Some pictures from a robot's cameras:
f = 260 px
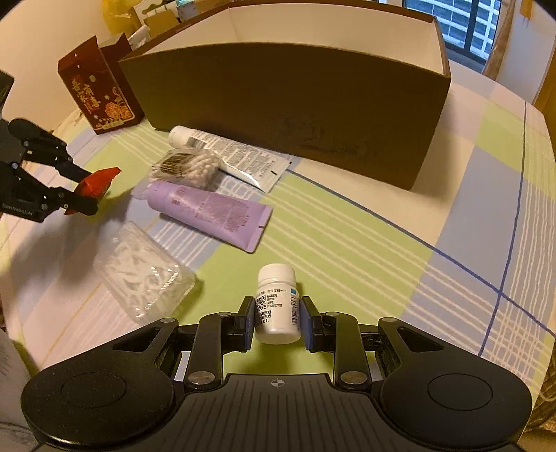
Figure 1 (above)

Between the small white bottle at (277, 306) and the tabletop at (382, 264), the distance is 4.1 inches.
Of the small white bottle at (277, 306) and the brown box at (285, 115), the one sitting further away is the brown box.
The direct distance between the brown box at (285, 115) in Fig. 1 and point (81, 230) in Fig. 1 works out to 10.3 inches.
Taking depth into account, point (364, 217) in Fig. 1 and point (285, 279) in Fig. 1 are 4.3 inches apart.
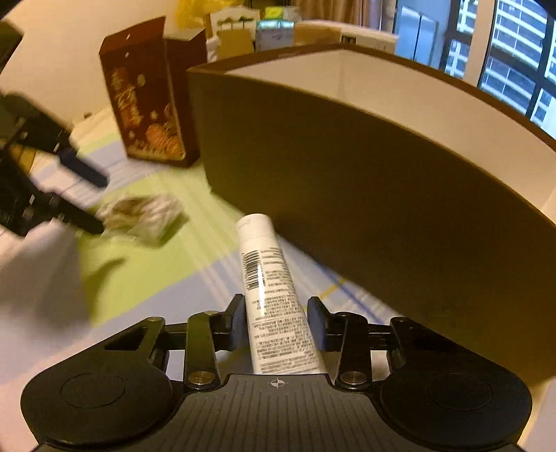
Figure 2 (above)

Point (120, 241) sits 6.8 inches from the camera.
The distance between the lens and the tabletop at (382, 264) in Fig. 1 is 7.3 inches.
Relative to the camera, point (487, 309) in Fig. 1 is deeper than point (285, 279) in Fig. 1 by 0.9 inches.
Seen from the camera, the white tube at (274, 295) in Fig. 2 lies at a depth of 4.4 inches.
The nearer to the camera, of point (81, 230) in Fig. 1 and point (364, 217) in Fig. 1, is point (364, 217) in Fig. 1.
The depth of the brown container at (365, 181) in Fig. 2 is 4.5 inches.
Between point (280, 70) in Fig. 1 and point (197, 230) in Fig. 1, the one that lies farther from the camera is point (197, 230) in Fig. 1.
